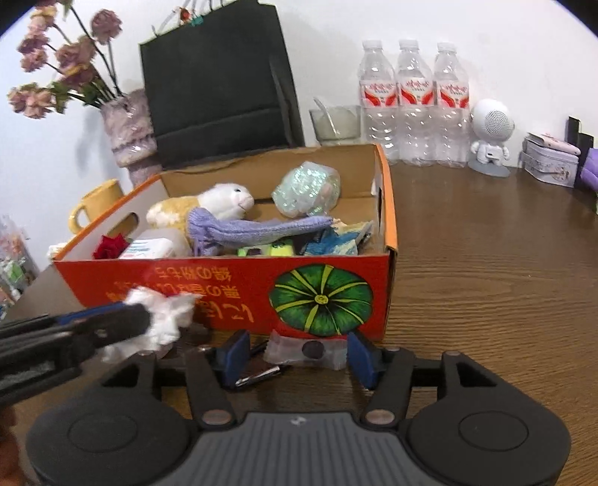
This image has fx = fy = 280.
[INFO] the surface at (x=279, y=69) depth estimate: 34.7 centimetres.
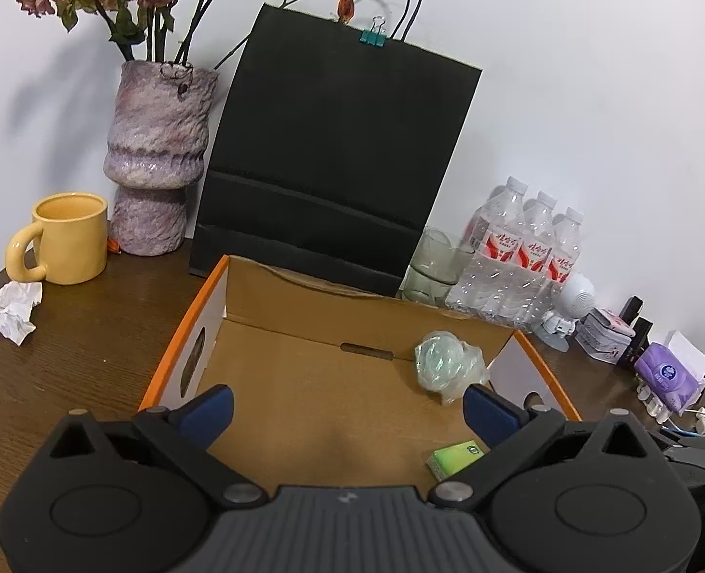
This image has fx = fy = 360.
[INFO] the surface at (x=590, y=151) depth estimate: 47.9 centimetres.
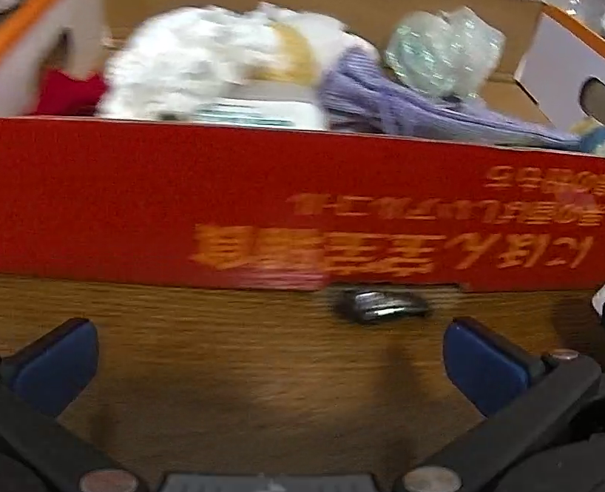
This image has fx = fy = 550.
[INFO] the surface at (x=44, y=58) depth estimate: 23.3 centimetres.
